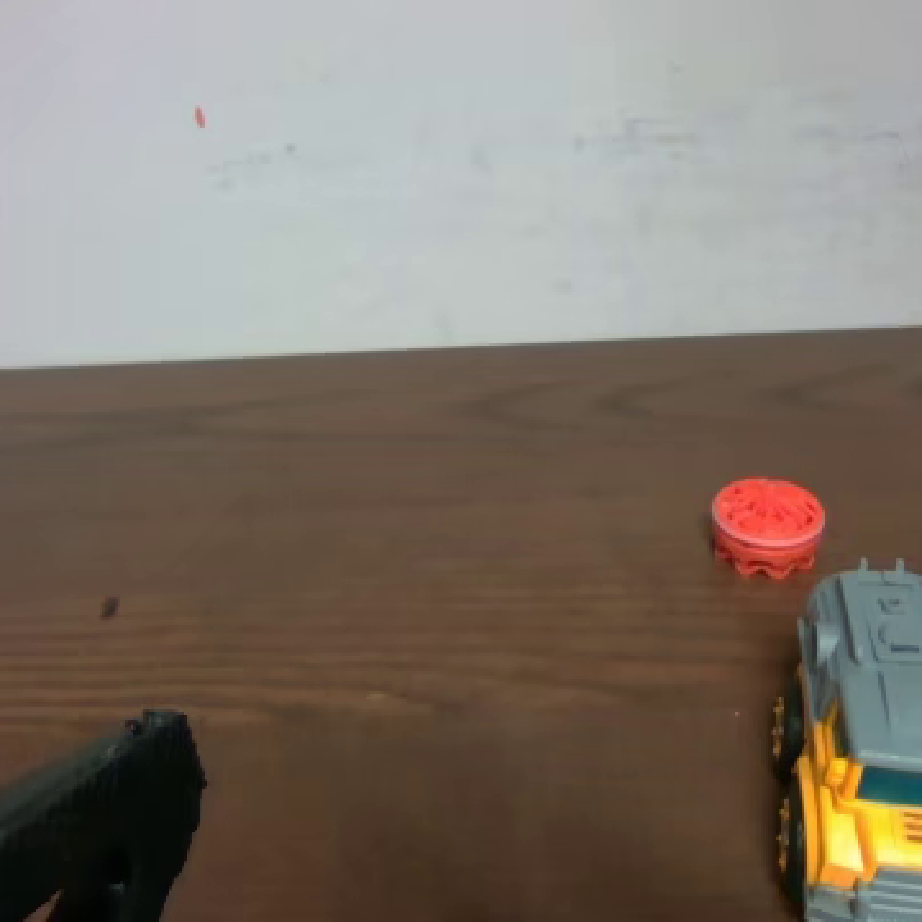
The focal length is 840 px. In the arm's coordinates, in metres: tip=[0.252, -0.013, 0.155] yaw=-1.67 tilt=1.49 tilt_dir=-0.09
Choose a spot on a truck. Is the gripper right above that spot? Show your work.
Truck: pixel (882, 726)
Spot straight below the gripper: below the image
Gap right in the image ≈ 0.081 m
Gap up in the image ≈ 0.092 m
Image right, in the arm's axes = (cos(yaw), sin(yaw)) = (cos(-1.67), sin(-1.67)) = (-0.099, -0.995)
Image up, in the arm's axes = (-sin(yaw), cos(yaw)) = (0.995, -0.099)
Move = gap right × image right + gap up × image up = 0.081 × (-0.099, -0.995) + 0.092 × (0.995, -0.099) = (0.084, -0.090) m
New position = tip + move = (0.252, -0.013) + (0.084, -0.090) = (0.336, -0.103) m
Length of the move = √(0.084² + (-0.090)²) = 0.123 m
Lined up (within 0.02 m)? 0.123 ≥ 0.02, so no
